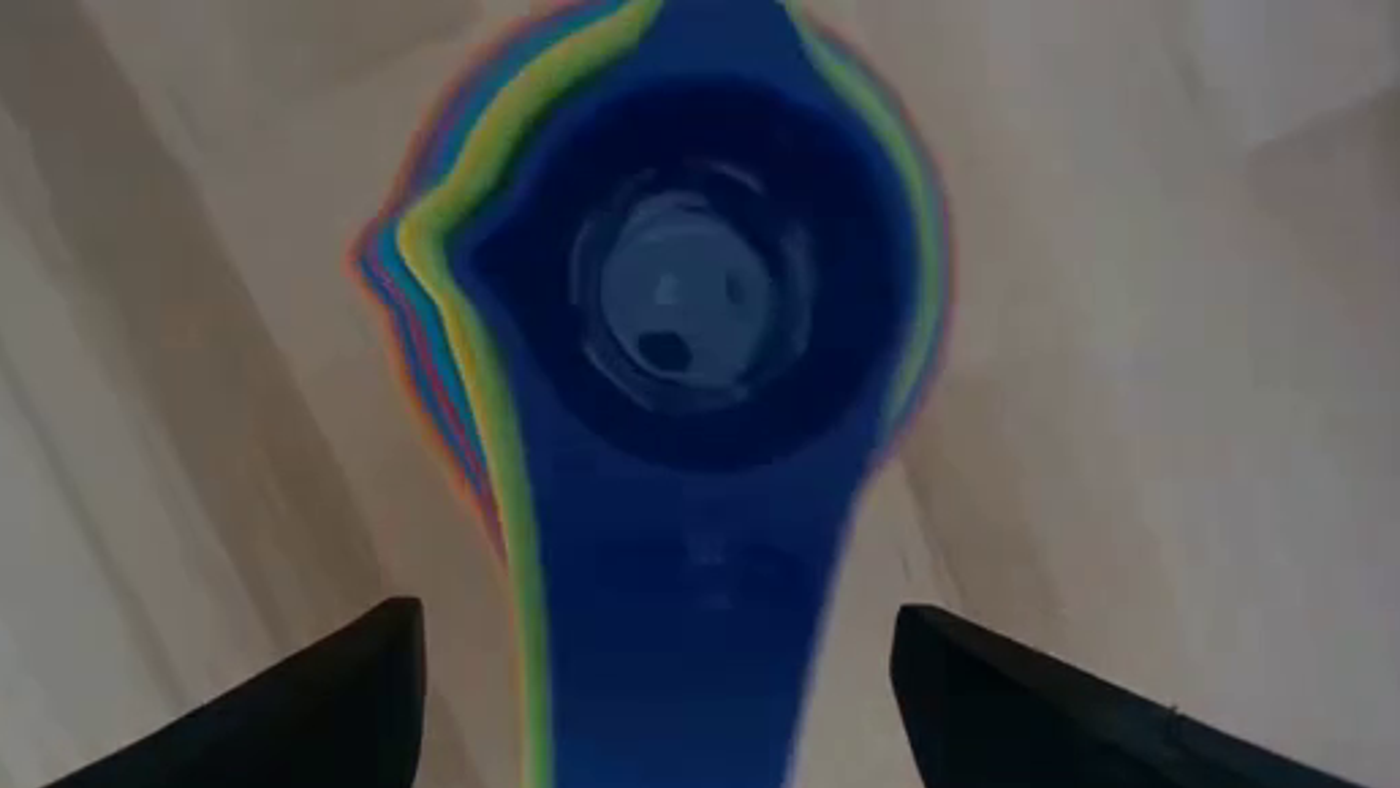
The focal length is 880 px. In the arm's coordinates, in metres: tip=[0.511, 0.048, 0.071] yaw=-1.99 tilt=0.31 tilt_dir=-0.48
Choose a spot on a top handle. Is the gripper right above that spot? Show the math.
Top handle: at (667, 735)
Where the gripper would land: (679, 643)
Gap right in the image ≈ -0.001 m
Gap up in the image ≈ -0.012 m
Image right, in the arm's axes = (cos(yaw), sin(yaw)) = (cos(-1.99), sin(-1.99)) = (-0.407, -0.913)
Image up, in the arm's axes = (-sin(yaw), cos(yaw)) = (0.913, -0.407)
Move = gap right × image right + gap up × image up = -0.001 × (-0.407, -0.913) + (-0.012) × (0.913, -0.407) = (-0.011, 0.006) m
Goal = tip + move = (0.511, 0.048) + (-0.011, 0.006) = (0.500, 0.054) m
Length of the move = √((-0.011)² + 0.006²) = 0.013 m
Lined up (within 0.02 m)? 0.013 < 0.02, so yes
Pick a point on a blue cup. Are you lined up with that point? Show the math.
Blue cup: at (680, 273)
Where the gripper would land: (679, 643)
Gap right in the image ≈ 0.001 m
Gap up in the image ≈ 0.050 m
Image right, in the arm's axes = (cos(yaw), sin(yaw)) = (cos(-1.99), sin(-1.99)) = (-0.407, -0.913)
Image up, in the arm's axes = (-sin(yaw), cos(yaw)) = (0.913, -0.407)
Move = gap right × image right + gap up × image up = 0.001 × (-0.407, -0.913) + 0.050 × (0.913, -0.407) = (0.045, -0.021) m
Goal = tip + move = (0.511, 0.048) + (0.045, -0.021) = (0.556, 0.027) m
Length of the move = √(0.045² + (-0.021)²) = 0.050 m
Lined up (within 0.02 m)? 0.050 ≥ 0.02, so no
